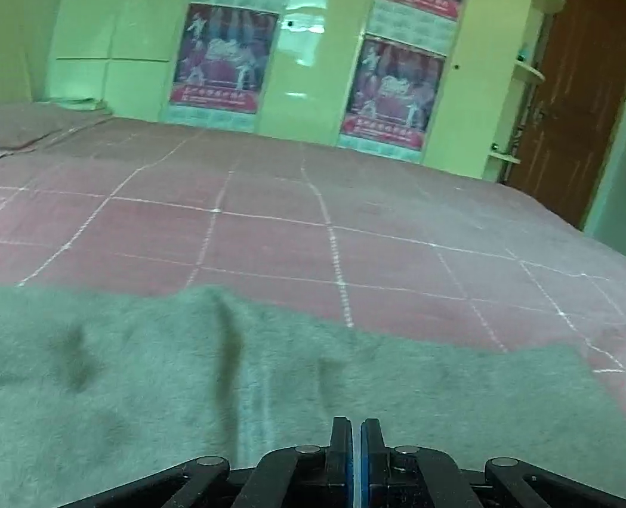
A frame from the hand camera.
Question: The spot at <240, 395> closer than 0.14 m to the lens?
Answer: nope

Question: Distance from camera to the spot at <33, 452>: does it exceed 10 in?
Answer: nope

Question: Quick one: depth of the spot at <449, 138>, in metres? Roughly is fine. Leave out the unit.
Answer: 1.96

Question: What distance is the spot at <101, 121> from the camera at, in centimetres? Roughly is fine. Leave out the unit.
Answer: 121

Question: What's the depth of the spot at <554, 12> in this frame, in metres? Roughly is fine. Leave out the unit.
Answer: 2.02

